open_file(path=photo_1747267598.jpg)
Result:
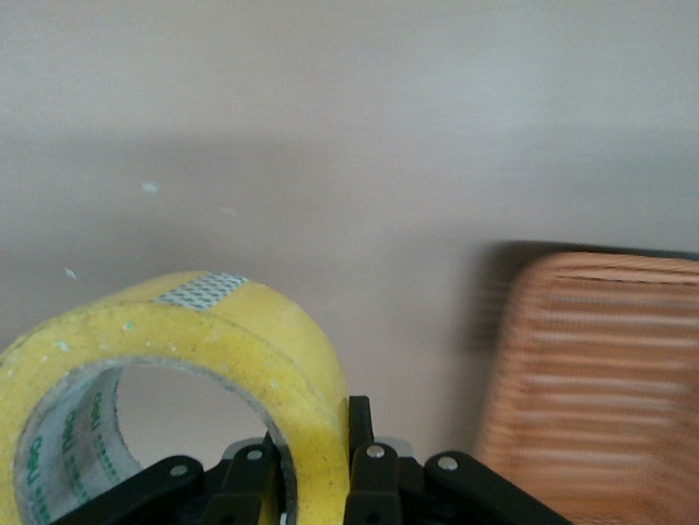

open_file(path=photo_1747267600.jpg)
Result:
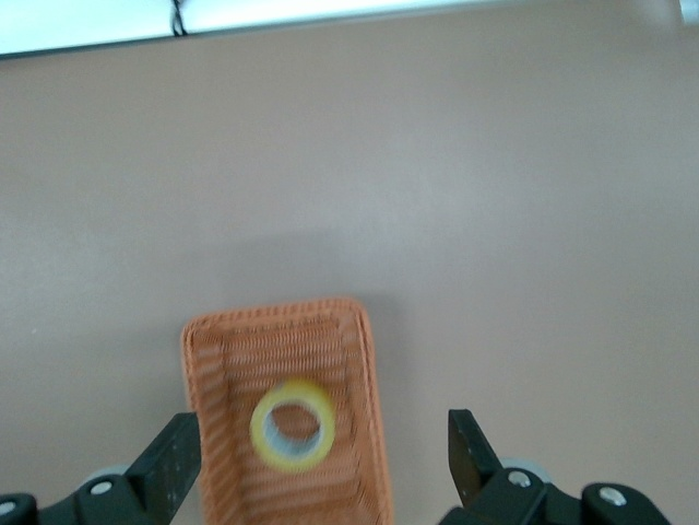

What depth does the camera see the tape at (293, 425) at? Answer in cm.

approx. 59.6 centimetres

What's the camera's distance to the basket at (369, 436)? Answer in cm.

approx. 55.5 centimetres

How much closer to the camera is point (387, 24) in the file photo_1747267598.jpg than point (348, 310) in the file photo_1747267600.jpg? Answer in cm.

24.6 centimetres

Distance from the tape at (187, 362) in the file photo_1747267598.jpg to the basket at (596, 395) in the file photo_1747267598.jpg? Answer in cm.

approx. 40.6 centimetres

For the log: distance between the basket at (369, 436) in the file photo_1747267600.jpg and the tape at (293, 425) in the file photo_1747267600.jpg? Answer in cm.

approx. 11.3 centimetres

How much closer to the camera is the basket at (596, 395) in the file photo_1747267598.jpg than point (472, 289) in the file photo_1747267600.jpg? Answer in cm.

20.7 centimetres

